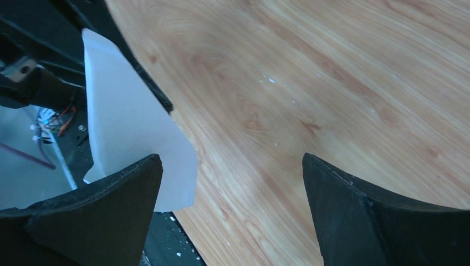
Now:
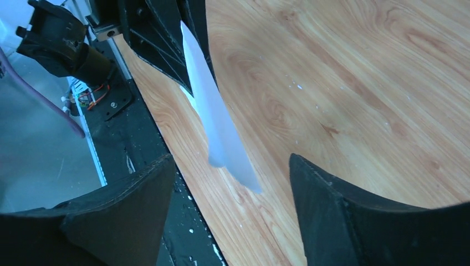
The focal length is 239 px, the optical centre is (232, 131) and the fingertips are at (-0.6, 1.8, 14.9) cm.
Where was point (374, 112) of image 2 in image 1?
[358, 99]
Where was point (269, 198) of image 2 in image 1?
[254, 211]
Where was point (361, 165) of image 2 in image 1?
[349, 163]
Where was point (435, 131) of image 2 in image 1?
[429, 112]
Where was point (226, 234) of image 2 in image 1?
[215, 254]
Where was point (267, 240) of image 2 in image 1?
[258, 257]
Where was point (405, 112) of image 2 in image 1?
[393, 95]
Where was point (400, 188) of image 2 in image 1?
[396, 184]
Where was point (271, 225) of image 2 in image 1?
[260, 240]
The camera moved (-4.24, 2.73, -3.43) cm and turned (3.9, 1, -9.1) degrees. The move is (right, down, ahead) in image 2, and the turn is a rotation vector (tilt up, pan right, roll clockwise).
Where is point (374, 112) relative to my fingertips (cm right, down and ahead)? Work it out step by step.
Match in image 1: (358, 99)
Lens distortion: small
With the camera's turn undone = (358, 99) rotated by (-3.9, -1, 9.1) degrees = (354, 135)
Disparity in y = 135 − 112 = 23 px
Pixels from centre = 135 − 131 = 4 px
Depth = (focal length × move down − pixels from centre × move ahead) ÷ disparity = (239 × 2.73 − 4 × (-3.43)) ÷ 23 = (652.47 − (-13.72)) ÷ 23 = 666.19 ÷ 23 = 29.0 cm
Right of the camera ≈ 17.5 cm
Down from the camera ≈ -2.4 cm
From the fingertips = (right, down, depth) − fingertips = (17.5, -2.4, 29.0) − (-0.6, 1.8, 14.9) = (18.1, -4.2, 14.1) cm
Between the fingers? no
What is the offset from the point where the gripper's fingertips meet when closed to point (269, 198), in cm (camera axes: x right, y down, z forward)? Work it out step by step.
Match in image 1: (254, 211)
Lens distortion: small
With the camera's turn undone = (254, 211) rotated by (-3.9, -1, 9.1) degrees = (236, 232)
Disparity in y = 232 − 198 = 34 px
Pixels from centre = 232 − 131 = 101 px
Depth = (focal length × move down − pixels from centre × move ahead) ÷ disparity = (239 × 2.73 − 101 × (-3.43)) ÷ 34 = (652.47 − (-346.43)) ÷ 34 = 998.9 ÷ 34 = 29.4 cm
Right of the camera = (x − centre x) × depth ÷ focal length = (269 − 232) × 29.4 ÷ 239 = 4.6 cm
Down from the camera = (y − centre y) × depth ÷ focal length = (198 − 131) × 29.4 ÷ 239 = 8.2 cm
From the fingertips = (right, down, depth) − fingertips = (4.6, 8.2, 29.4) − (-0.6, 1.8, 14.9) = (5.2, 6.4, 14.5) cm
Between the fingers? no
